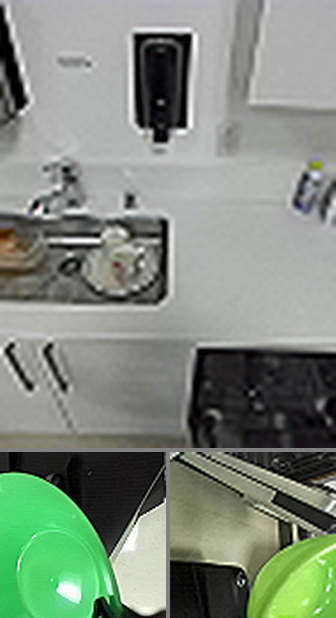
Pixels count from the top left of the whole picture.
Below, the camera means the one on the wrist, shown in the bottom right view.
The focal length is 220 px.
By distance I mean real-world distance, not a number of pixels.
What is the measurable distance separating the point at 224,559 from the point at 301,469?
612 millimetres

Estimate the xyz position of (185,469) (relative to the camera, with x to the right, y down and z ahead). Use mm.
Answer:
(-345, -337, 1084)

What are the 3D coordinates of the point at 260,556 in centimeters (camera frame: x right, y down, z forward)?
(4.4, 14.8, 152.7)

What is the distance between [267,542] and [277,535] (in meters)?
0.15

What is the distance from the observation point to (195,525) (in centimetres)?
108.4

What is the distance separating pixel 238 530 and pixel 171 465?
0.56 meters

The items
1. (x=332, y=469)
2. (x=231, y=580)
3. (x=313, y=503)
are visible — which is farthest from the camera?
(x=332, y=469)

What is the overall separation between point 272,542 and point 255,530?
211 mm

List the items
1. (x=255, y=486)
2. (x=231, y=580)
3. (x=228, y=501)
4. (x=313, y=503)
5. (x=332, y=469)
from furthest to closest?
1. (x=228, y=501)
2. (x=332, y=469)
3. (x=231, y=580)
4. (x=255, y=486)
5. (x=313, y=503)

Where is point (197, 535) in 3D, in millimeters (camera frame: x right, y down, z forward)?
(-282, 0, 1089)

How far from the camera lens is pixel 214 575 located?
0.74 m

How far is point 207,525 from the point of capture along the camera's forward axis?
115.6cm

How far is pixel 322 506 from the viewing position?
49.8 centimetres

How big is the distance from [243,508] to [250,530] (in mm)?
152

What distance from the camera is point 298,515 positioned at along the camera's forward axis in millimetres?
535

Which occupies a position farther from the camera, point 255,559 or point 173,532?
point 255,559

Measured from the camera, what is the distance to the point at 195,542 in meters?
1.07

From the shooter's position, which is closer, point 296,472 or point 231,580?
point 231,580

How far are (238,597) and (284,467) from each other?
29.61 inches

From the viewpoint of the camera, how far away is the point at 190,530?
105.4 centimetres

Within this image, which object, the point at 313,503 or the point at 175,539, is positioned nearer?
the point at 313,503

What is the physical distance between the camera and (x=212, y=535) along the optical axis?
117.7 centimetres

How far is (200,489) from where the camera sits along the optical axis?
1.15m
